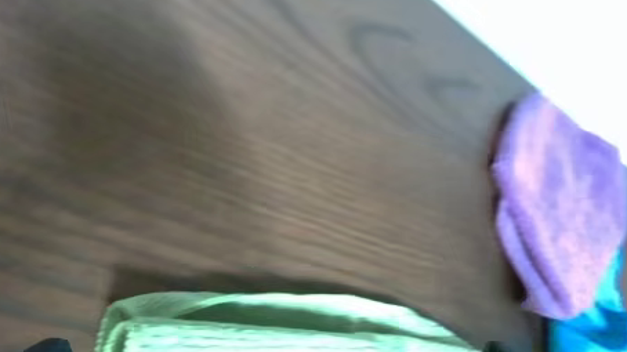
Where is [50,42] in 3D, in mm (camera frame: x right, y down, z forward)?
(-121, -62, 198)

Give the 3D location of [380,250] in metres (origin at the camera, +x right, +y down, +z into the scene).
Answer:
(0.048, 0.055, 0.331)

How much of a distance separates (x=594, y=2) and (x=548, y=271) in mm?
290

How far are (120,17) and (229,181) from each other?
0.102 m

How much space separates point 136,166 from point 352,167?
0.162m

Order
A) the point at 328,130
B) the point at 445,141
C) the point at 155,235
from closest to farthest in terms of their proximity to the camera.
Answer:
the point at 155,235
the point at 328,130
the point at 445,141

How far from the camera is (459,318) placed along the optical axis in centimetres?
38.7

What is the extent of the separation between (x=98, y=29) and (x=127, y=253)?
111 millimetres

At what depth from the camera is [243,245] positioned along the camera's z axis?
249 millimetres

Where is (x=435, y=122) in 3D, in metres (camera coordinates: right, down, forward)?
(0.109, -0.048, 0.424)

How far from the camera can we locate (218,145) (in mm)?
252

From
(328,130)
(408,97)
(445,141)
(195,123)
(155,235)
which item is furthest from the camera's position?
(445,141)

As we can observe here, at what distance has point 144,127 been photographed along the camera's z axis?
0.222 m

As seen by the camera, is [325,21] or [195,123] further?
[325,21]

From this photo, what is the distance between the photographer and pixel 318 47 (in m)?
0.331

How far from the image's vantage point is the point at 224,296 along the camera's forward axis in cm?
22.6

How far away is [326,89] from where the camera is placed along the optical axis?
0.328 m

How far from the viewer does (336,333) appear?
0.870ft

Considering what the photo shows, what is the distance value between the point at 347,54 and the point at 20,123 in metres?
0.239

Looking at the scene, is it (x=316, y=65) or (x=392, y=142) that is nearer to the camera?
(x=316, y=65)

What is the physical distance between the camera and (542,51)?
578 millimetres

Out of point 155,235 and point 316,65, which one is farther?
point 316,65

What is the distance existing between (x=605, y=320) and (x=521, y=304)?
0.540 ft
